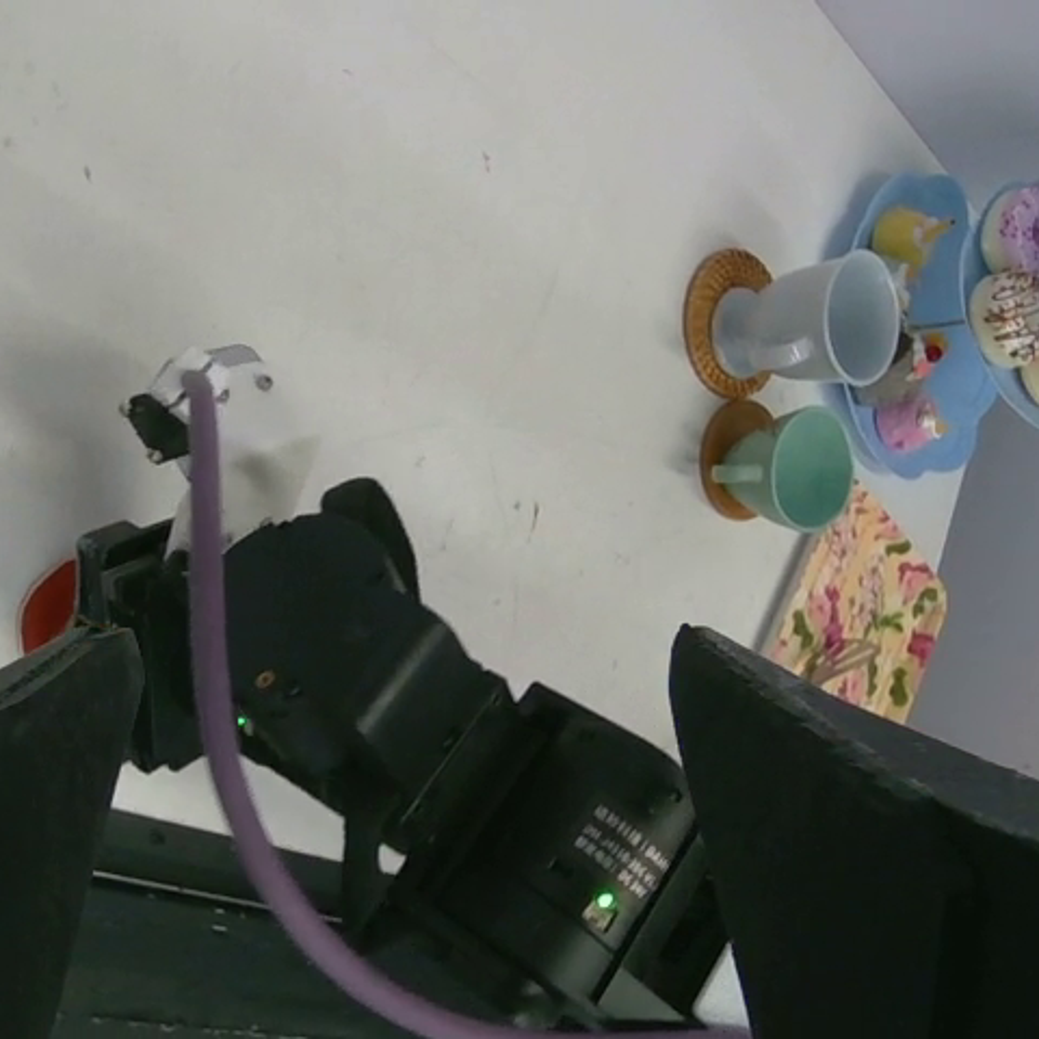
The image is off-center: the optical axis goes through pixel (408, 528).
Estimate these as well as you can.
Give me the signed offset of the cup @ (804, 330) from the camera along each of the axes x right, y up, z backward, in inches. 9.9, 4.9, -23.2
